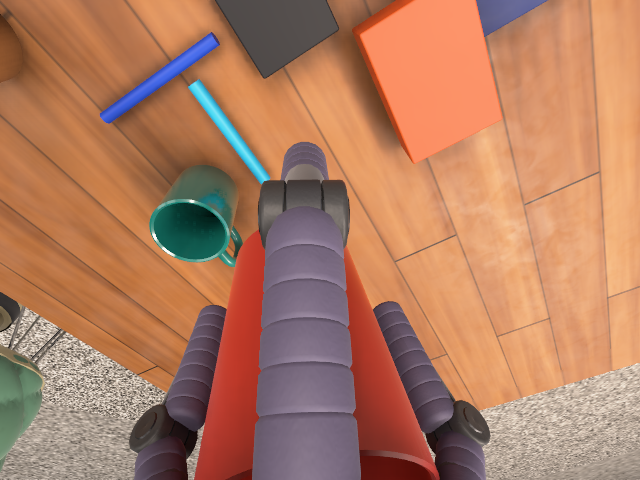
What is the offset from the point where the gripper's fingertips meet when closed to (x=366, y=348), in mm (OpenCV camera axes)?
(19, 16, -32)

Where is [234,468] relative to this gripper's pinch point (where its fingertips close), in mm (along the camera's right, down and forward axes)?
(-14, 33, -58)

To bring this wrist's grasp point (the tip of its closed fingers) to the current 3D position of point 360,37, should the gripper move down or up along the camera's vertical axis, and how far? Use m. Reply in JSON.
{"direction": "up", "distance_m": 0.180}

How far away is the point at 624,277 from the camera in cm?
52.9

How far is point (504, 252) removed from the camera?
485mm

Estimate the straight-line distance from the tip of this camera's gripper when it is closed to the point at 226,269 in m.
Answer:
0.37

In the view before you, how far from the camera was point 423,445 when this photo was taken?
0.09 metres

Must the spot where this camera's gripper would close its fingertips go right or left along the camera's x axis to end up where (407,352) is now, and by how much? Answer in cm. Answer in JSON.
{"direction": "right", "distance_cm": 3.7}

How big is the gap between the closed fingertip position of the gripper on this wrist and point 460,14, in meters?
0.27

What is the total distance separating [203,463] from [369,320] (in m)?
0.06

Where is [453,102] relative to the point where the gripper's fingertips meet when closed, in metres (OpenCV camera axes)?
(0.126, -0.141, 0.177)

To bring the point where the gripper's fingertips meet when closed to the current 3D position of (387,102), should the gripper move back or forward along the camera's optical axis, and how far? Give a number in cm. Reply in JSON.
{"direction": "forward", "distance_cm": 17.5}

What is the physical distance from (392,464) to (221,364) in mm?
65

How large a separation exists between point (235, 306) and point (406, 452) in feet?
0.23

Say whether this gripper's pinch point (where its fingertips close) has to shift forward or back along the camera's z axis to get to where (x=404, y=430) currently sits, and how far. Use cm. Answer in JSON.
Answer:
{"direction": "back", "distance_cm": 4.9}

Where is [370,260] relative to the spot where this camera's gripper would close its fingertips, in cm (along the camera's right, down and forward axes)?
(7.6, 1.3, 34.9)

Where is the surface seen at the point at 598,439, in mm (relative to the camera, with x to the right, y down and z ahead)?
(2340, 1677, 2863)

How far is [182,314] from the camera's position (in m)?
0.53

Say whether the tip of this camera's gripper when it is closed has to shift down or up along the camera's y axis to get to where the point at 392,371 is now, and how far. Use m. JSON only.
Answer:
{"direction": "down", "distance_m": 0.023}

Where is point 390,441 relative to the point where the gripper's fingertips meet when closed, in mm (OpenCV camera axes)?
(21, 29, -54)
